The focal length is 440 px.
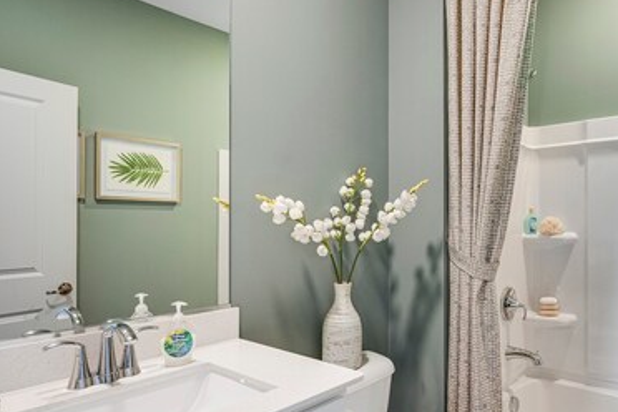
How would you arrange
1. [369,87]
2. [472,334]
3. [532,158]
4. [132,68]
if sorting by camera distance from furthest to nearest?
1. [532,158]
2. [369,87]
3. [472,334]
4. [132,68]

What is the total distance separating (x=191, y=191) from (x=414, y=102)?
3.39 ft

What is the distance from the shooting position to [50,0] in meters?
1.19

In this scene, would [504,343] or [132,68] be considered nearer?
[132,68]

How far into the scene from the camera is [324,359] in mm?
1578

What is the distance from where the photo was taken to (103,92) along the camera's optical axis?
1.27 meters

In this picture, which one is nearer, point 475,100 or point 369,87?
point 475,100

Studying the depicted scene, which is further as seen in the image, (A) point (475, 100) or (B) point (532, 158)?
(B) point (532, 158)

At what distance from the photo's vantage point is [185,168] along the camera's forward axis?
1405 mm

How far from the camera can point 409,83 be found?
6.31 feet

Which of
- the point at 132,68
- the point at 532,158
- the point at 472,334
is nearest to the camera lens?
the point at 132,68

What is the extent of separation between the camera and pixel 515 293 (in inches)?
86.3

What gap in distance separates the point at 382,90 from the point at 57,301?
1442mm

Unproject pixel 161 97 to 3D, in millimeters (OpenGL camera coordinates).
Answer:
(-403, 314, -1366)

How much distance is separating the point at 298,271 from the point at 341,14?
1.08 m

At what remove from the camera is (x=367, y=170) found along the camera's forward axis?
1.93 metres

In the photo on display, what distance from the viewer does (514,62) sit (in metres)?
1.50

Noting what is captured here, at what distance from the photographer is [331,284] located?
1.80 meters

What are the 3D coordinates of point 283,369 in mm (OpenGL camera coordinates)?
(-54, -421, -1177)

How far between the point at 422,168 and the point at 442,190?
0.46 ft

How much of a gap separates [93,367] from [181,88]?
2.55 ft

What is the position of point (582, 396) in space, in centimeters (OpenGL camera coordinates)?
(141, -98, -205)

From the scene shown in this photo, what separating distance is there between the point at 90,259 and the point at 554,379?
224 centimetres
